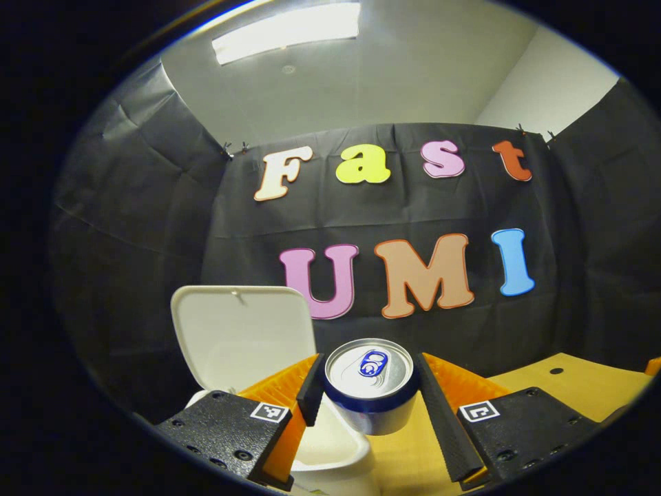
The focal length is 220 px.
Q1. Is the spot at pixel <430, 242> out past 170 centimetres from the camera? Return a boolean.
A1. False

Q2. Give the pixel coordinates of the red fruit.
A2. Red fruit not visible

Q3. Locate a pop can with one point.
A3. <369, 382>

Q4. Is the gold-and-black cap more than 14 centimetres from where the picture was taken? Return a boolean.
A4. Not visible

